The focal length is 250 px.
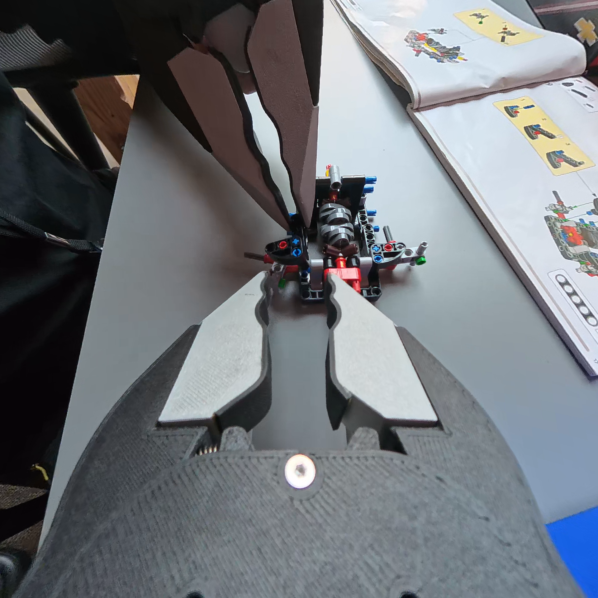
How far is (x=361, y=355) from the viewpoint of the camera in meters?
0.082

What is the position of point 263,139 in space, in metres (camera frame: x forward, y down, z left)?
(0.243, -0.154, 0.035)

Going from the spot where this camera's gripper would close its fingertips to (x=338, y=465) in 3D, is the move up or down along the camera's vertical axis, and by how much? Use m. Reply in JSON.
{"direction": "down", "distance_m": 0.048}

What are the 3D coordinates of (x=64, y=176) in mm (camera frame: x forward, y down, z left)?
(243, -119, 227)

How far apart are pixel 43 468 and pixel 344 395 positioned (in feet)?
1.121

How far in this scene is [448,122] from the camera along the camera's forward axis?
24.0 centimetres

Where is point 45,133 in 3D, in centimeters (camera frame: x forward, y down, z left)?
(67.9, -44.7, 68.7)

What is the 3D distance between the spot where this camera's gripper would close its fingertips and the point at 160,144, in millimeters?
209

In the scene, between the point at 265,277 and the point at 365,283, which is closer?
the point at 265,277

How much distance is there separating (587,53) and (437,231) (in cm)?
28.1

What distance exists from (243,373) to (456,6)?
51.8 centimetres

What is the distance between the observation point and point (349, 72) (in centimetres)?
27.9

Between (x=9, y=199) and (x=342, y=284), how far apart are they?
259mm

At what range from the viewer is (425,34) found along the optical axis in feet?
0.954

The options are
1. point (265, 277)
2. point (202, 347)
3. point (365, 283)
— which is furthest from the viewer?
point (365, 283)

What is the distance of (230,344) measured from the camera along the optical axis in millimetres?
85

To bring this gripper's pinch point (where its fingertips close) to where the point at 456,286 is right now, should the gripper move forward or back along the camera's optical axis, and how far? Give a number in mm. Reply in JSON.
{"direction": "forward", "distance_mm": 30}

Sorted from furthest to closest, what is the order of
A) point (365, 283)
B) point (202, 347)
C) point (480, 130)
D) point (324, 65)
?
point (324, 65) > point (480, 130) > point (365, 283) > point (202, 347)

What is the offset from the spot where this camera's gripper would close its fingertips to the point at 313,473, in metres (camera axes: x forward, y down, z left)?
(-0.102, 0.049, -0.003)

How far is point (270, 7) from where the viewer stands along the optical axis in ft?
0.359

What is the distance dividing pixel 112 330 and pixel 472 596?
0.209 metres

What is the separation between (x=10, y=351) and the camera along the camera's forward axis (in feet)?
0.652

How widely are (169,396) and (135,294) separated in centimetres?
14.8

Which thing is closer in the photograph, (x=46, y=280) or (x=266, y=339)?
(x=266, y=339)

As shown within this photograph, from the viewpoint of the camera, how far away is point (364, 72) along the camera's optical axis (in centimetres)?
27.9

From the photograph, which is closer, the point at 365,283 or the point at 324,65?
the point at 365,283

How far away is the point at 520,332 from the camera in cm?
17.0
